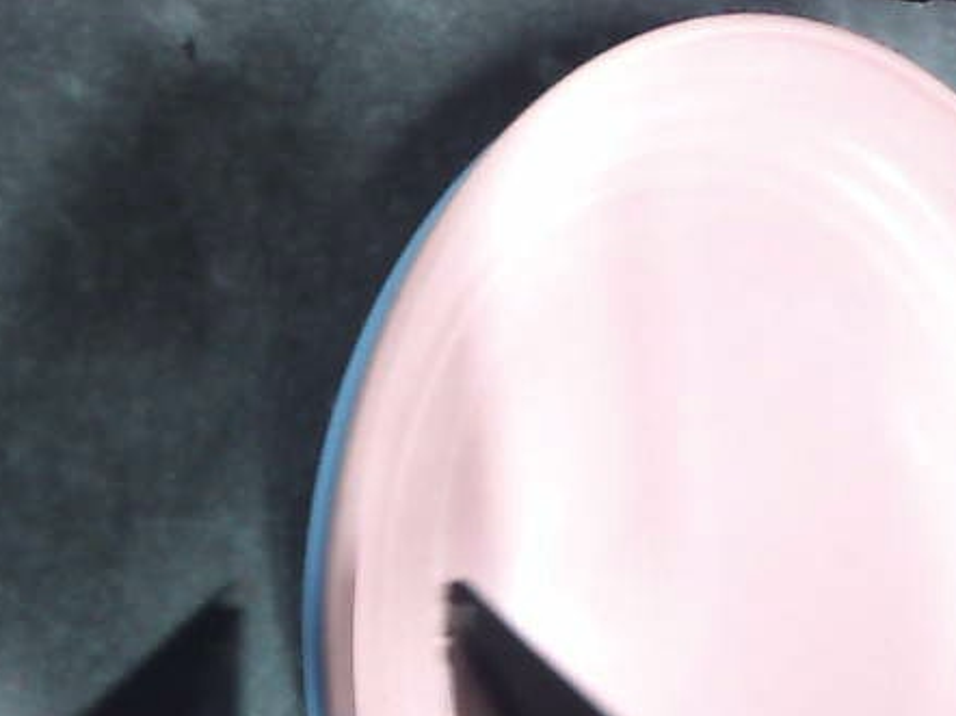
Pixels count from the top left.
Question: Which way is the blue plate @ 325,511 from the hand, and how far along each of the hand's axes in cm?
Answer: Left: 0.4 cm / up: 0.5 cm / forward: 1.8 cm

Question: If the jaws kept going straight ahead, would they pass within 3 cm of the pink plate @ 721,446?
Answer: No

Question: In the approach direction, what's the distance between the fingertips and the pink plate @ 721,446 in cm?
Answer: Approximately 7.3 cm

